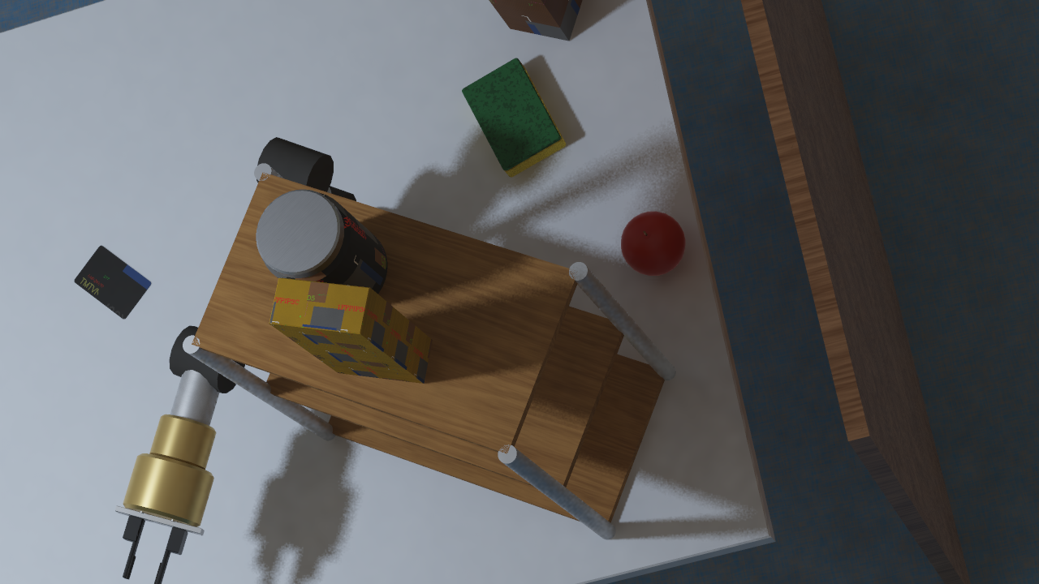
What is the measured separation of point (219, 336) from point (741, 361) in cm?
106.6

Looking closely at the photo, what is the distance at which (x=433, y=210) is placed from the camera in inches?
110.12

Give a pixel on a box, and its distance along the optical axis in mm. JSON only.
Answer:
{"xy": [351, 329], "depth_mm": 2155}

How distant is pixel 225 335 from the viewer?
94.09 inches

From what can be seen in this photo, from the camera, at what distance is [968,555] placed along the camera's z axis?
312.8 cm

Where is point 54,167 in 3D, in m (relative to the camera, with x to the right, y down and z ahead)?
(-0.555, -0.149, 2.948)

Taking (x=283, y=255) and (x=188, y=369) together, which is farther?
(x=188, y=369)

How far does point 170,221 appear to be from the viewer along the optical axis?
2.88 meters

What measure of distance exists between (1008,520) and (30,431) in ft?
4.01

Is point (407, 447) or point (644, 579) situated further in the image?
point (644, 579)

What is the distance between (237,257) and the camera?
2410 millimetres

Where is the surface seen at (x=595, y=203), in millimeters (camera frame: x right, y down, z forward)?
(84, -99, 2746)

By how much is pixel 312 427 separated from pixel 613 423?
0.33m

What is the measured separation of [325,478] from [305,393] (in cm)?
21.1

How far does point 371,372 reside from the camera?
231.3cm

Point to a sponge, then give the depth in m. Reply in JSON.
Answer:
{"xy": [513, 118], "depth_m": 2.769}

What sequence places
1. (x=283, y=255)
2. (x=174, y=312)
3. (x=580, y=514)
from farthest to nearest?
(x=174, y=312)
(x=580, y=514)
(x=283, y=255)

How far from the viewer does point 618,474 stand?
2640mm

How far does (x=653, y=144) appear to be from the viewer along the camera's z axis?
274.6cm
